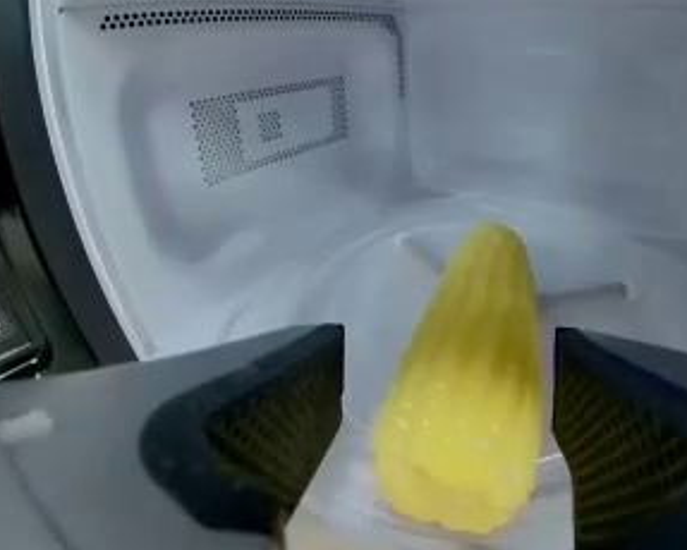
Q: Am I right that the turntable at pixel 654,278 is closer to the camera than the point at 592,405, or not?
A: Nope.
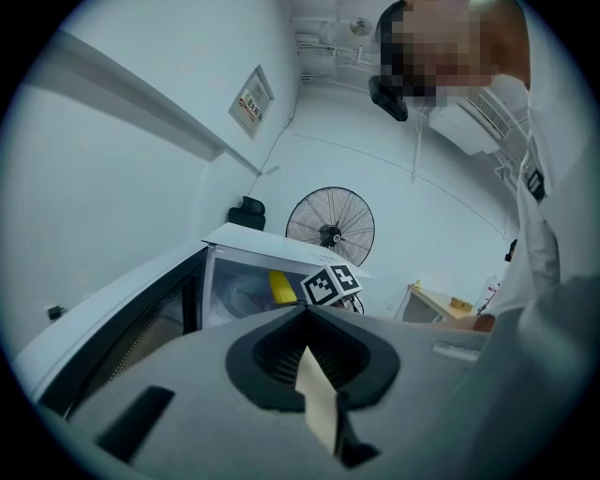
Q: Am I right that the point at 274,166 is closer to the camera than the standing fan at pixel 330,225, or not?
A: Nope.
